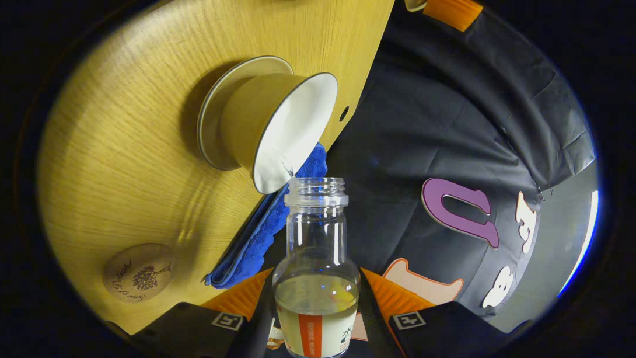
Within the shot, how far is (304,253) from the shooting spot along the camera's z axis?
0.105 m

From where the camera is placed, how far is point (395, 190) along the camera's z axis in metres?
0.554

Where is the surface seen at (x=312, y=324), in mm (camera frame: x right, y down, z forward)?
(-4, 106, 85)

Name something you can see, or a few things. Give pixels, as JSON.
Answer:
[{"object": "counter", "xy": [121, 147]}]

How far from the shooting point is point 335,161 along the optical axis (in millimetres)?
627

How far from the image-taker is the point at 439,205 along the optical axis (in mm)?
450

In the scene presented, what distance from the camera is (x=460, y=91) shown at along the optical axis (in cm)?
49.3

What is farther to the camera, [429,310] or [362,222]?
[362,222]

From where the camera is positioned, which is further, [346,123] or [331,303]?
[346,123]

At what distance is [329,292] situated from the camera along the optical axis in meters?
0.092

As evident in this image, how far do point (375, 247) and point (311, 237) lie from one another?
0.447 meters

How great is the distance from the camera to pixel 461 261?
0.411m

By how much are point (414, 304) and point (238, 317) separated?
0.308 ft

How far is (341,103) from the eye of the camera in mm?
466

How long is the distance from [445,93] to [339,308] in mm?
795

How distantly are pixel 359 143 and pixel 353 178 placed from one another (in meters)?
0.146

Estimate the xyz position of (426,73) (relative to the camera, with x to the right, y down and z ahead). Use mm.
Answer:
(432, -490, 537)

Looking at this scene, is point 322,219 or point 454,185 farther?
point 454,185
